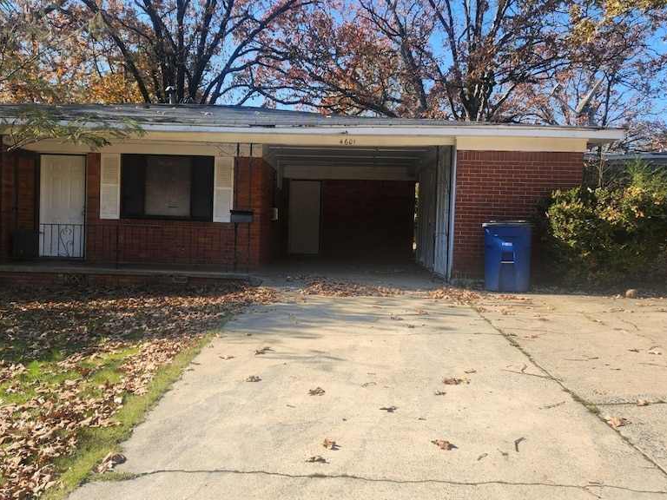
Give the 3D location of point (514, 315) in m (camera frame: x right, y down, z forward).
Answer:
(2.33, 0.85, 7.49)

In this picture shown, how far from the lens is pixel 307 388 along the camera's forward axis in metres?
4.66

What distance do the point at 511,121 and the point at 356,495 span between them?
23.2 meters

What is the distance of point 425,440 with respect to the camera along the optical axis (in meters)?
3.69

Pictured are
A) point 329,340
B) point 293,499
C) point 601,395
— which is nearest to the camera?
point 293,499

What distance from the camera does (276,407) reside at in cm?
423

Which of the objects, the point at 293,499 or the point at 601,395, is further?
the point at 601,395

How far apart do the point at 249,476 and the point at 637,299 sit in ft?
24.5

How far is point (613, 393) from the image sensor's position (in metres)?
4.56

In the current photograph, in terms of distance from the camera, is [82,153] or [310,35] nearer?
[82,153]

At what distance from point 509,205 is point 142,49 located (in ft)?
54.7

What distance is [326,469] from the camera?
3.28 metres

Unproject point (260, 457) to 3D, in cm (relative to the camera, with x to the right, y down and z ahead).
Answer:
(-44, 126, 343)

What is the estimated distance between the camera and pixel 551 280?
9943 mm

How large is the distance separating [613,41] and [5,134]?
1818 cm

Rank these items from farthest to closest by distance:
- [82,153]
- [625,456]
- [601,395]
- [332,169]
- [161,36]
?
[161,36] → [332,169] → [82,153] → [601,395] → [625,456]

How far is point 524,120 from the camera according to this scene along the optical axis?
26396 mm

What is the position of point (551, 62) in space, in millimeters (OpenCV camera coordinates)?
(7334, -6331, 19662)

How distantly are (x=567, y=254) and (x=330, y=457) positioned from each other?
685 cm

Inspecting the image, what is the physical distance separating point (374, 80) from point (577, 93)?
12.8m

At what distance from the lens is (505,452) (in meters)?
3.52

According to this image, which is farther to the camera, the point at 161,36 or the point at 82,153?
the point at 161,36

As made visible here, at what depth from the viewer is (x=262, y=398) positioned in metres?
4.42
